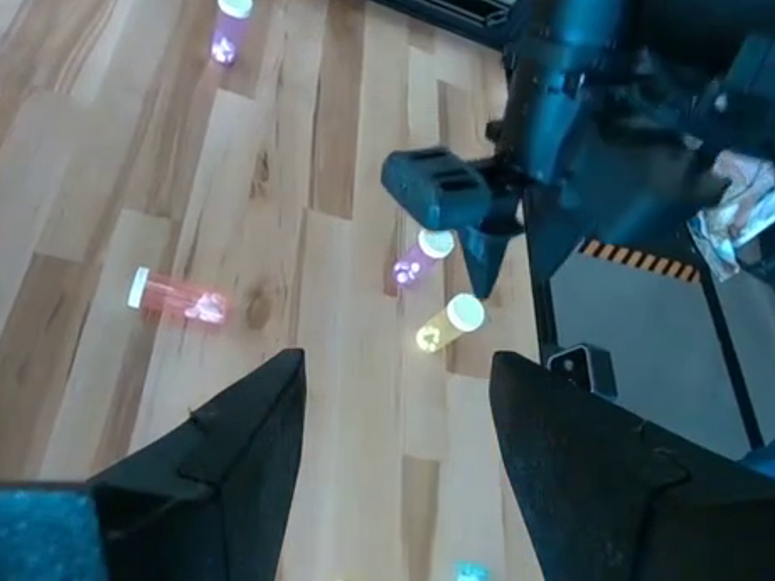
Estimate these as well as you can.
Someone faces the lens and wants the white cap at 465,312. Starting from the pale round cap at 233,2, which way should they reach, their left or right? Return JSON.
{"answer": "left"}
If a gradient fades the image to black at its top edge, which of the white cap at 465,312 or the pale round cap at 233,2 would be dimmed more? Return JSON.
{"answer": "the pale round cap"}
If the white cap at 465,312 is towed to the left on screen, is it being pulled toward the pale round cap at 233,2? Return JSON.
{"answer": "yes"}
